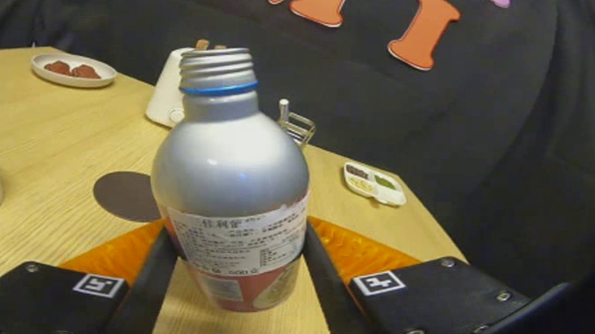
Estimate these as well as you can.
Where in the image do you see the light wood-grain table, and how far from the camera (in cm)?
x=45, y=127, 27.4 cm
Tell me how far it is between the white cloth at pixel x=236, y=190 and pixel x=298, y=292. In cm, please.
I can't spot any white cloth.
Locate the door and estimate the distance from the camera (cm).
I can't find the door in this picture.
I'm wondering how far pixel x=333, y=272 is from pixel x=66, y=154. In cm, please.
approximately 32.6 cm
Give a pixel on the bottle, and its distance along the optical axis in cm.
x=229, y=180, 9.6 cm
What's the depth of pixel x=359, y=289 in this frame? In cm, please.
approximately 8.5 cm
